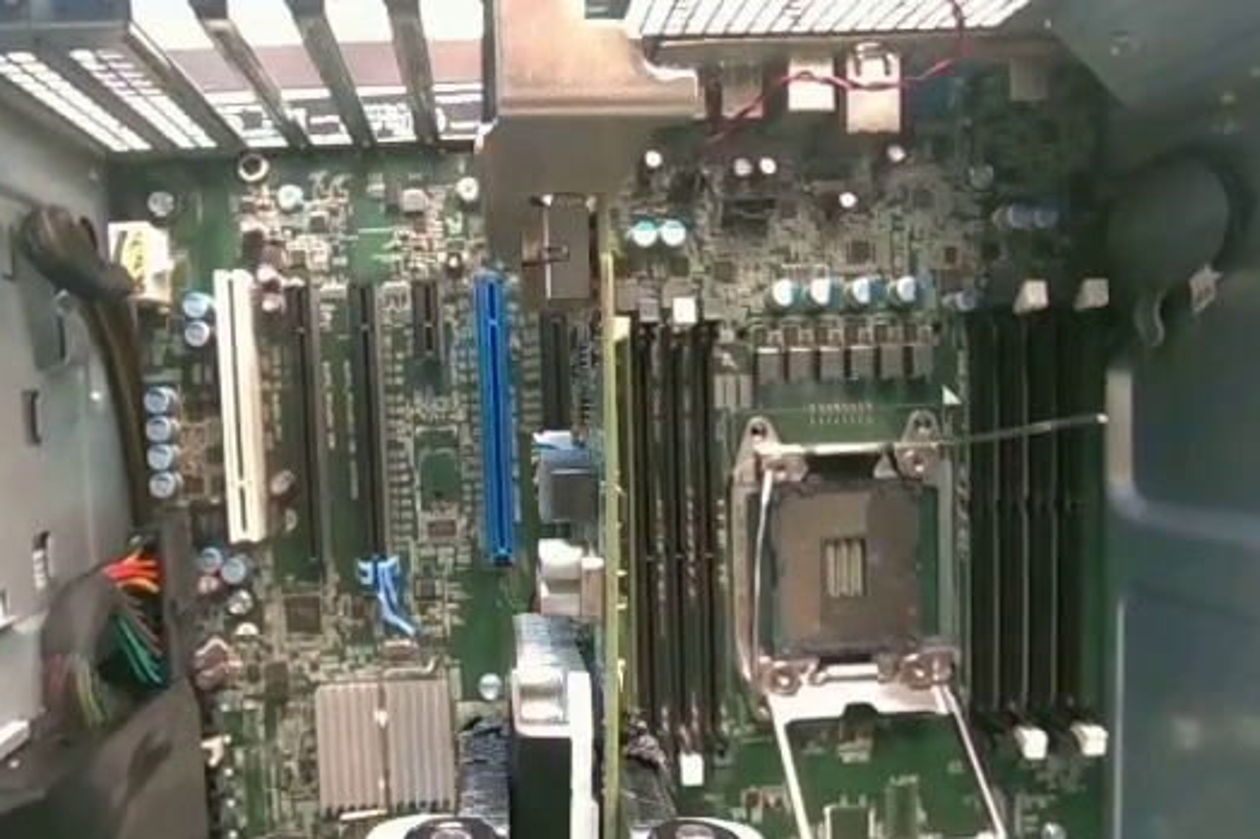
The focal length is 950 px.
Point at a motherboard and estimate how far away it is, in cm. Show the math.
Location: (852, 347)
Endpoints: (152, 489), (1097, 489)
Size in the image = 1097 - 152 = 945 px
True size ≈ 31.6 cm
Depth = focal length × true size / size in the image = 950 × 31.6 / 945 = 31.8 cm
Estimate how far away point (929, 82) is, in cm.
30.2
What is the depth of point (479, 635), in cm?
31.9
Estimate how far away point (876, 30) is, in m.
0.274
